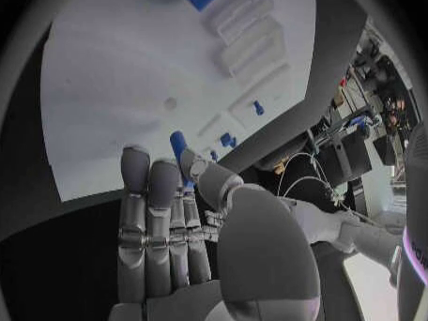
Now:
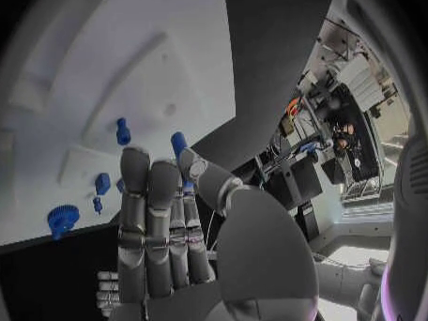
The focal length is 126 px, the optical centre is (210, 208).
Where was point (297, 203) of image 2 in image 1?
[347, 178]
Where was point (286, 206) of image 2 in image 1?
[335, 180]
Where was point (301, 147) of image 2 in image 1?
[352, 121]
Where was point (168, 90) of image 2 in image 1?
[278, 88]
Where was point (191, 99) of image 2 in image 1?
[285, 92]
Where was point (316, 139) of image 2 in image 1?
[365, 113]
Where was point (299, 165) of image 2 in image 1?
[350, 139]
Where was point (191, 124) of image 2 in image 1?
[280, 105]
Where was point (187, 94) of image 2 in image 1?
[284, 89]
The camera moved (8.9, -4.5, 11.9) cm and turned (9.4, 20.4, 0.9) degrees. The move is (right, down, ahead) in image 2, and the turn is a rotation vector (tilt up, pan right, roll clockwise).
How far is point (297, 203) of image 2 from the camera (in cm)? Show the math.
Same point in image 1: (347, 178)
Lens distortion: too large to triangulate
Depth: about 91.7 cm
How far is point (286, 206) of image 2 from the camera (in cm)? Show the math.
Same point in image 1: (335, 180)
Lens distortion: too large to triangulate
Depth: about 98.2 cm
